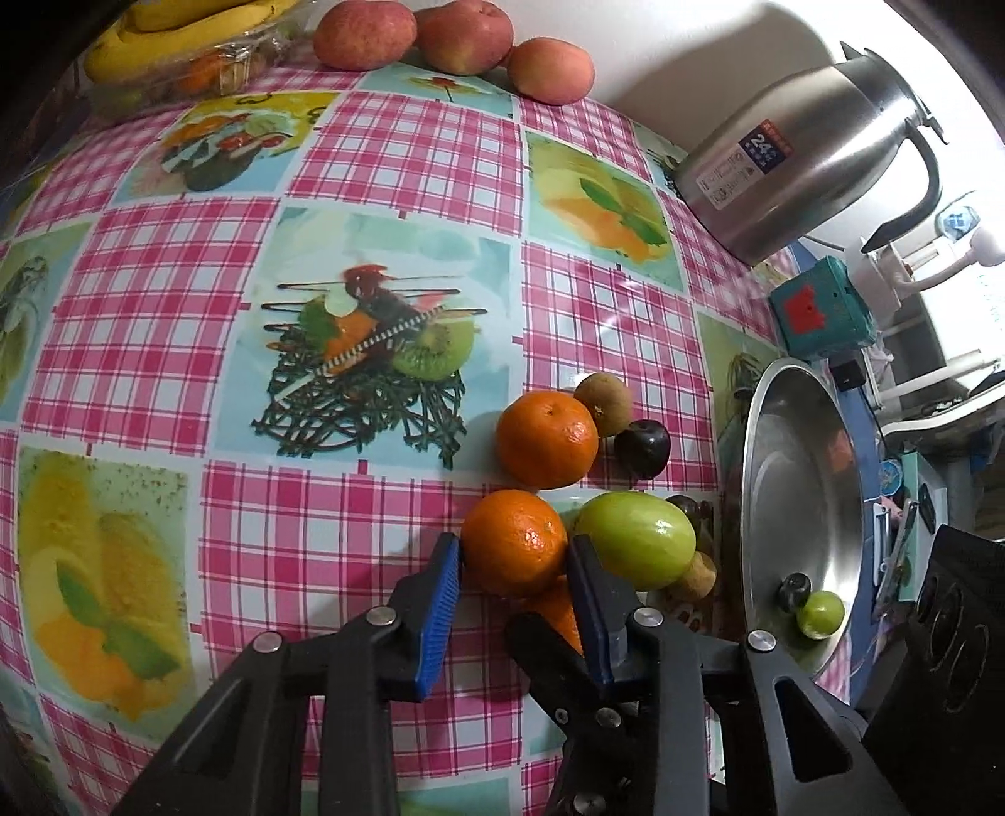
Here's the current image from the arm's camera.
Should the operator aim the camera further right or left to push the steel bowl at column 793, row 494 out of the frame sooner?
=> left
Someone facing the camera is told to glance toward the steel bowl at column 793, row 494. With 12 o'clock straight ahead, should they glance nearer 9 o'clock or 3 o'clock?
=> 9 o'clock
